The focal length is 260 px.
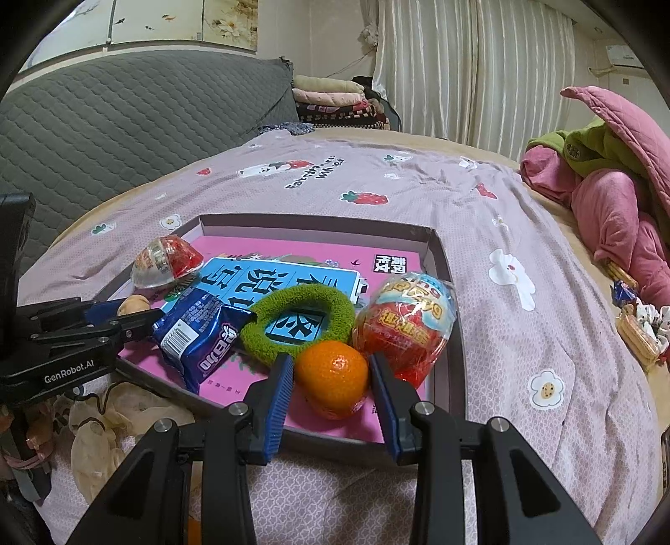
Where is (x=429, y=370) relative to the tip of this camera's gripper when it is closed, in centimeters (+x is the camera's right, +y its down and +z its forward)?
(5.2, 0.6, 0.1)

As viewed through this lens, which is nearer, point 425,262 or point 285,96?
point 425,262

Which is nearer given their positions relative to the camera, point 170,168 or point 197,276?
point 197,276

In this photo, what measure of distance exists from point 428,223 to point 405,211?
0.045m

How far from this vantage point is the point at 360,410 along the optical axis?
0.430 feet

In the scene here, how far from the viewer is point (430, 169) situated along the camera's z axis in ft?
1.832

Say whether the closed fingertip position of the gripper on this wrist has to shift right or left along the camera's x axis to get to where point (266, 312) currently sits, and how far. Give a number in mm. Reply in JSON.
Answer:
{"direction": "left", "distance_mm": 48}

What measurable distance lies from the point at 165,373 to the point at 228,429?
12.2cm

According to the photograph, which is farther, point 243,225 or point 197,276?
point 243,225

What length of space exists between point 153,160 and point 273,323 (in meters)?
0.893

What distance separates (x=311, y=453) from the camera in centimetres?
11.2

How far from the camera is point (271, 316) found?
17.9 centimetres

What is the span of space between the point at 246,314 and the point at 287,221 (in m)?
0.167

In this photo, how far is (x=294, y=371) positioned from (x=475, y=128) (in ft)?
9.289

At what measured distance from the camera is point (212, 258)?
0.275 metres

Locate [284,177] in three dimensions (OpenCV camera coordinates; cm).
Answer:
(-10.2, -24.3, 49.4)

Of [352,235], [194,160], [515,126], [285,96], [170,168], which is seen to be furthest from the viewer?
[515,126]

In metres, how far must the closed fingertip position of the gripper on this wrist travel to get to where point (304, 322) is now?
0.061

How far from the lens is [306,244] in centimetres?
28.6

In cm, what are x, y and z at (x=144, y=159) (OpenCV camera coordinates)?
(-64.1, -45.6, 61.1)

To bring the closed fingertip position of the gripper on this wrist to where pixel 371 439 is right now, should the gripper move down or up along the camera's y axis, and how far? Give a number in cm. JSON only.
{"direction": "down", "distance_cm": 3.9}

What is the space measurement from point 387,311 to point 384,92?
8.850ft

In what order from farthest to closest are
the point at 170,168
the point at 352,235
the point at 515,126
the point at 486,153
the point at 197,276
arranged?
1. the point at 515,126
2. the point at 486,153
3. the point at 170,168
4. the point at 352,235
5. the point at 197,276

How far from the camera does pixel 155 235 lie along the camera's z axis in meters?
0.318

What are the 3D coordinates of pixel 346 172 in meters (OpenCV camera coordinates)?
(0.030, -0.264, 0.517)

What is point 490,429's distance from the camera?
2.38 inches

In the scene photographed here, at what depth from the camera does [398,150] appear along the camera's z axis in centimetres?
70.2
